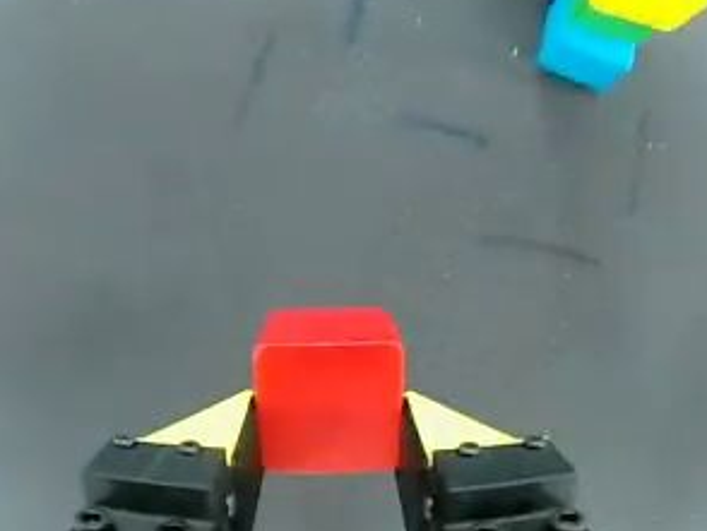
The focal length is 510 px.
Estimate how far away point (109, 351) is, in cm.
19.7
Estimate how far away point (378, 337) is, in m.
0.103
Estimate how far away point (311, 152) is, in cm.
19.5
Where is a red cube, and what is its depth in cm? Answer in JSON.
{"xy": [330, 366], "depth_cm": 9.9}
